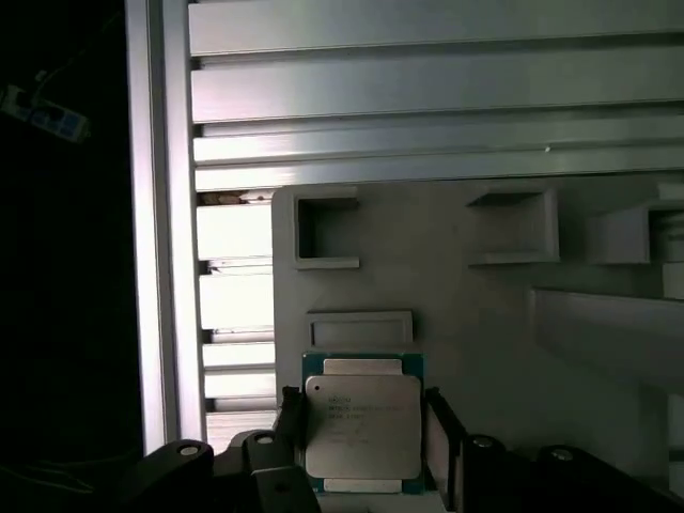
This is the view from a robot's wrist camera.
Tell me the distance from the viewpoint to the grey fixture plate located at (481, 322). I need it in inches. About 9.2 in from the camera.
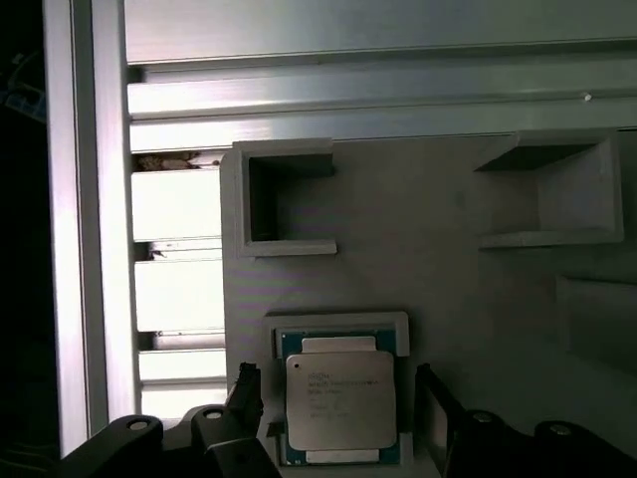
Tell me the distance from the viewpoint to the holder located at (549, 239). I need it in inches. About 5.0 in from the camera.
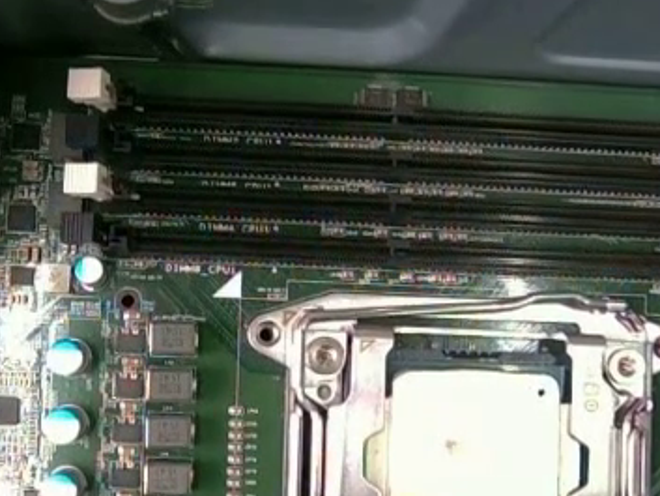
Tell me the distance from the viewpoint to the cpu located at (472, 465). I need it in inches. About 6.6 in from the camera.
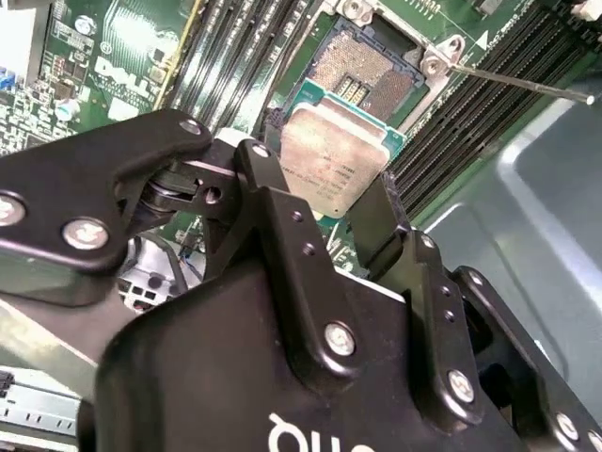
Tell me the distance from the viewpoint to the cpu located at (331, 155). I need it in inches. About 5.8 in from the camera.
